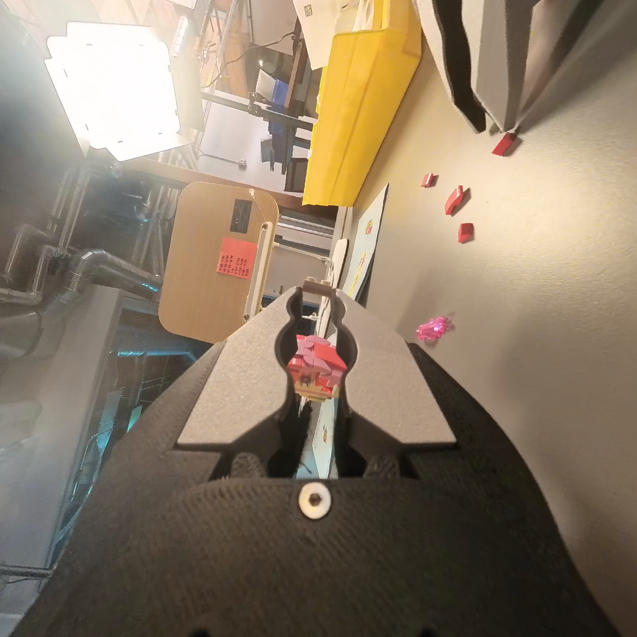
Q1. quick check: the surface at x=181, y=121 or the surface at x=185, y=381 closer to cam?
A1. the surface at x=185, y=381

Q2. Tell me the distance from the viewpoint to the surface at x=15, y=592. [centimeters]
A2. 231 centimetres

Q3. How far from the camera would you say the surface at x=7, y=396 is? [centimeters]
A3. 244 centimetres

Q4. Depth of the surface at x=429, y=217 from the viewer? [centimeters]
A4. 20 centimetres

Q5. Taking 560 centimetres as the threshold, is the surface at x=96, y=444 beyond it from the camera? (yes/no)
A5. no

